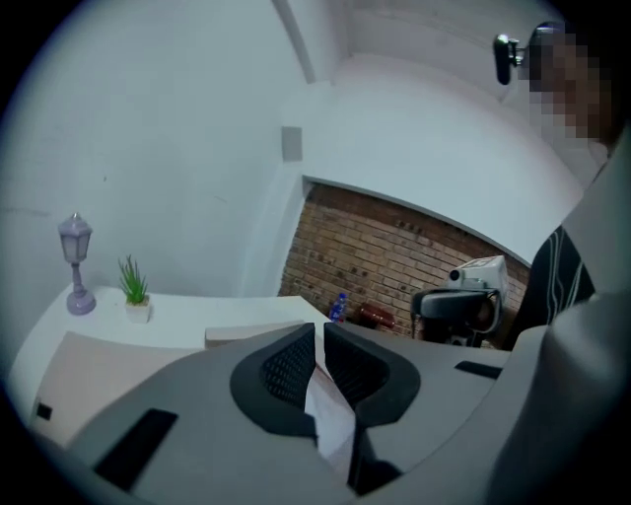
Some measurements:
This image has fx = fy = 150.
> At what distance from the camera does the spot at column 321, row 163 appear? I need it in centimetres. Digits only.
88.0
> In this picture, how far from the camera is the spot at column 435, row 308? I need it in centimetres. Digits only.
12.5
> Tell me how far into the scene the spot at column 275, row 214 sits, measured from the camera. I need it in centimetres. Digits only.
91.0
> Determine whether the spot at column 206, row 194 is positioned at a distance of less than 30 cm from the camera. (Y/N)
N
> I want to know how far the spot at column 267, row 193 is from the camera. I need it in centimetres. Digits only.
88.3
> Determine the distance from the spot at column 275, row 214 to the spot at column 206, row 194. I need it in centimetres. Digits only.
44.2
